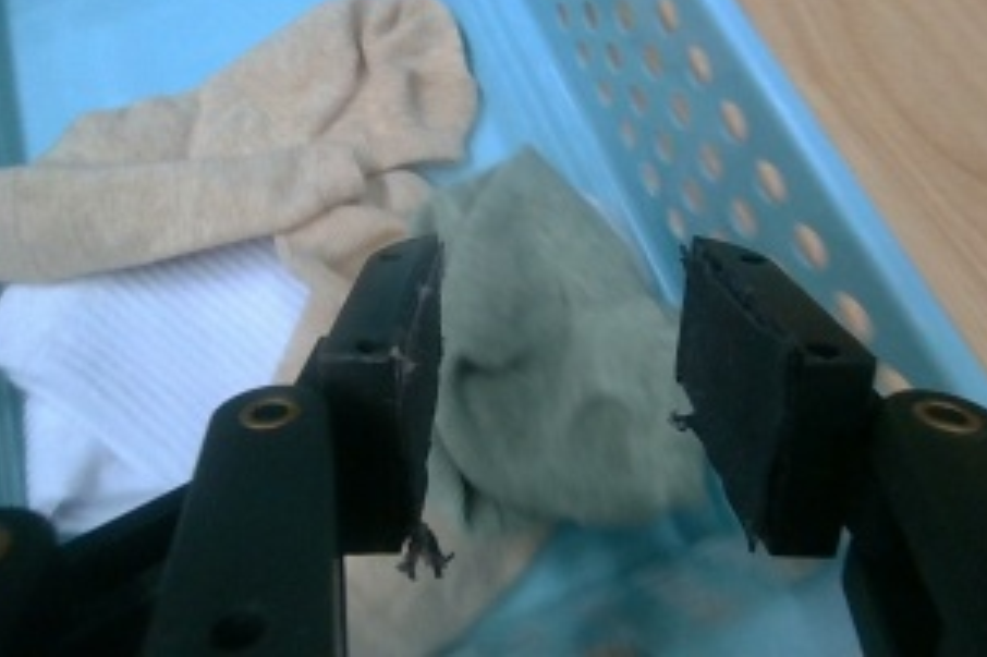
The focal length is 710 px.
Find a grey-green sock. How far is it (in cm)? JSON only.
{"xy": [560, 348], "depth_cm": 15.8}
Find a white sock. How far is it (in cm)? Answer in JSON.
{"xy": [142, 348], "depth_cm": 18.3}
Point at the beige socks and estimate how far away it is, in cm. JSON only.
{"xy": [276, 132], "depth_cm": 21.5}
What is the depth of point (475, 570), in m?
0.16
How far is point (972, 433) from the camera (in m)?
0.07
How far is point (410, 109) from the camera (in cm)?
21.6
